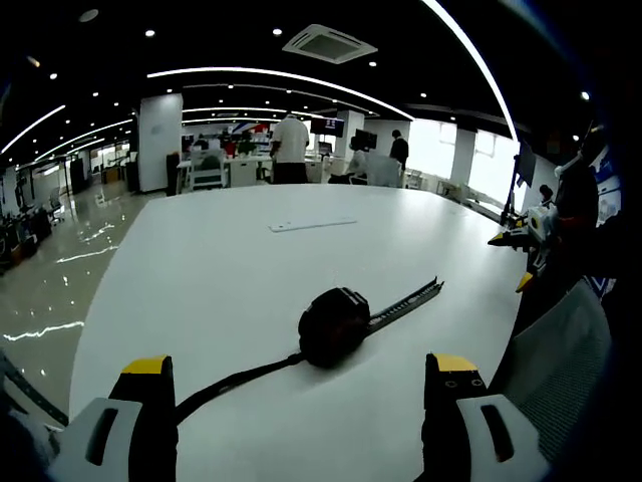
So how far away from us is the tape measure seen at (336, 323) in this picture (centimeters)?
Approximately 21.0 centimeters.
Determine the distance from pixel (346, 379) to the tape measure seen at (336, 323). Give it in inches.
Around 3.0 inches.
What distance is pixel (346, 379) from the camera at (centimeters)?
I'd estimate 21.8 centimeters.
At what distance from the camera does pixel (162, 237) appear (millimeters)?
Roughly 477 millimeters.
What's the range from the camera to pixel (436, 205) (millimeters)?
1225 millimeters from the camera.
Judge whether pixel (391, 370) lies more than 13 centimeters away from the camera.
yep
